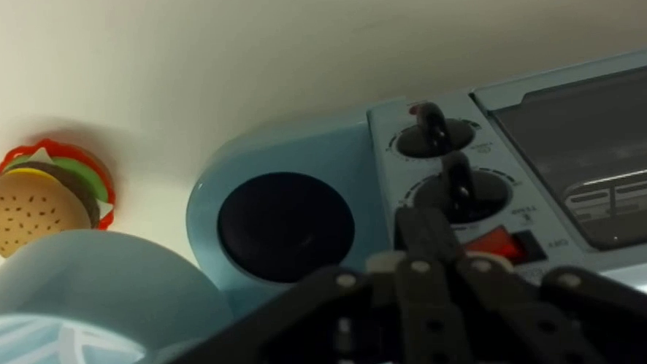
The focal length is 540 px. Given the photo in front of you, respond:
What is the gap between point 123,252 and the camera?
20.7 centimetres

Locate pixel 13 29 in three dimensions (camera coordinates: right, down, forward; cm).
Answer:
(-18.5, -9.1, 31.7)

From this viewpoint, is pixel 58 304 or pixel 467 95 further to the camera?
pixel 467 95

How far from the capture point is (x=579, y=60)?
326 millimetres

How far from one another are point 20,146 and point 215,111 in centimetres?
13.5

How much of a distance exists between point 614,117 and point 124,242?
0.692 ft

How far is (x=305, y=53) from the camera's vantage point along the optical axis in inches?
12.74

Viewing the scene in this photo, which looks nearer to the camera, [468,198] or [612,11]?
[468,198]

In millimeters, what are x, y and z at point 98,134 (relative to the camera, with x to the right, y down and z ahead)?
(-147, -31, 349)

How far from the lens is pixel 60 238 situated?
211 millimetres

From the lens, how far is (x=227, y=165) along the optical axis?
1.063 feet

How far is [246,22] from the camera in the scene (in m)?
0.314

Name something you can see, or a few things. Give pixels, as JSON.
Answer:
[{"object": "red rocker switch", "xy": [494, 245]}]

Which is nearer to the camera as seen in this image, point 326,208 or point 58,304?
point 58,304

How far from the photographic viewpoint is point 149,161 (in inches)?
14.14

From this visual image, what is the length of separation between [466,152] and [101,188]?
9.27 inches

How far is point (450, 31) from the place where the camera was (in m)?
0.318

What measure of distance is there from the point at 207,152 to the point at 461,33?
0.582 ft
